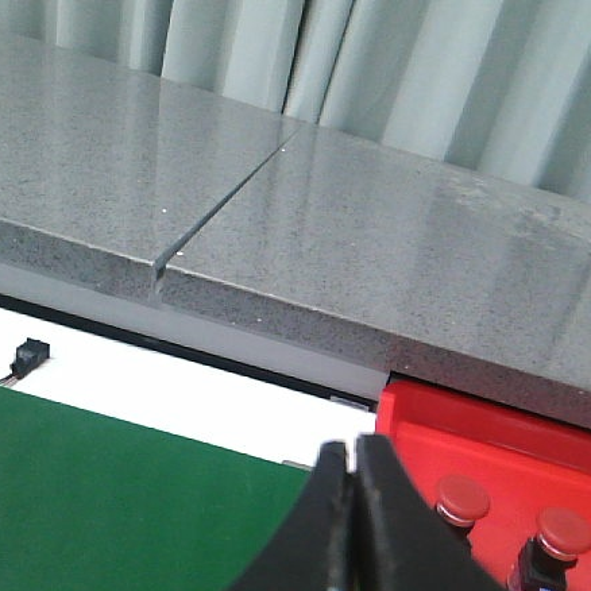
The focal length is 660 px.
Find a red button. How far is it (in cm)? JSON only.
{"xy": [463, 498], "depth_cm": 43.5}
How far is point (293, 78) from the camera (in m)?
1.10
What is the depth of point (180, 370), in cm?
61.2
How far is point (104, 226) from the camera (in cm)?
61.4
